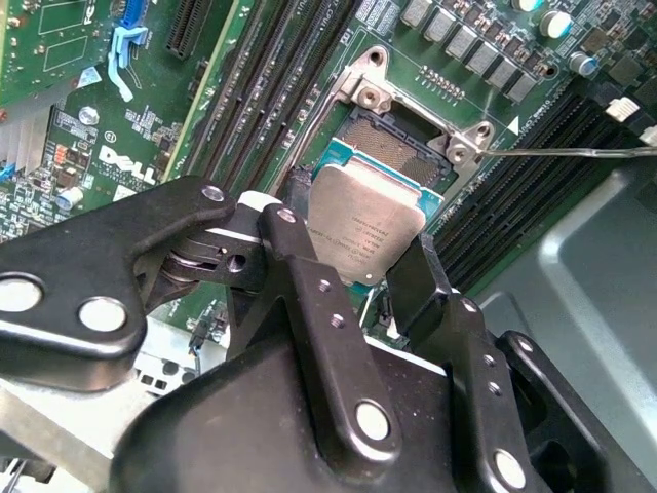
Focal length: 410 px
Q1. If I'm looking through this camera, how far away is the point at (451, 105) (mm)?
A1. Close to 168 mm.

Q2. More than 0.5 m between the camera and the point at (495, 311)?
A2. nope

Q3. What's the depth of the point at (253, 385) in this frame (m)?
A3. The camera is 0.063 m from the point at (253, 385).

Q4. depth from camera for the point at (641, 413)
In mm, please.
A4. That's 135 mm.

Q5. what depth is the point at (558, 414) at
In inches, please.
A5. Roughly 3.8 in.

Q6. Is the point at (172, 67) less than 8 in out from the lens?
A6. yep

